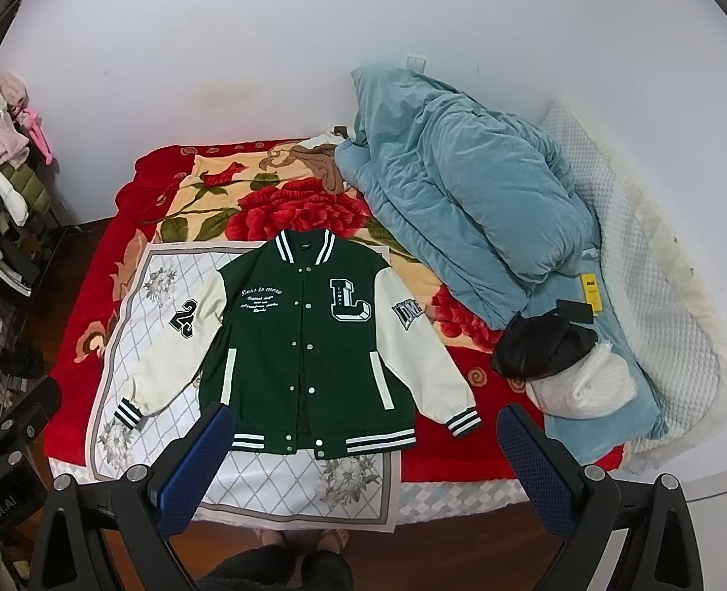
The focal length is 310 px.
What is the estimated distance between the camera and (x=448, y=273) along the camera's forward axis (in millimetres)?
1043

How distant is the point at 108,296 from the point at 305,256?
31.30 inches

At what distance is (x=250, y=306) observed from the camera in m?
0.920

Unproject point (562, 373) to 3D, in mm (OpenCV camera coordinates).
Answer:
(570, 220, 763)

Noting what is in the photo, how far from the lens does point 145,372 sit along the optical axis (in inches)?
30.39

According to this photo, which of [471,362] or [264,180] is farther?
[264,180]

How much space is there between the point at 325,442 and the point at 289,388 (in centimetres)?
17.0

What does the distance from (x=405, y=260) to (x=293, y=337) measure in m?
0.476

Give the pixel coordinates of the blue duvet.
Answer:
[470,194]

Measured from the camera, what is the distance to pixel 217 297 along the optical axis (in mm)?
921

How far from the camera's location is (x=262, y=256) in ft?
3.380

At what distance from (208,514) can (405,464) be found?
21.13 inches

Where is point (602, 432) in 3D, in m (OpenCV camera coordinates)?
(0.759, 0.426, 0.727)

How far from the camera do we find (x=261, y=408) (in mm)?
749

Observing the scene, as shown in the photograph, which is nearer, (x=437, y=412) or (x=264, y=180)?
(x=437, y=412)

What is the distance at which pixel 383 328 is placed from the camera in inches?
36.71

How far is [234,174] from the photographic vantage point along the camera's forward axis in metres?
1.328
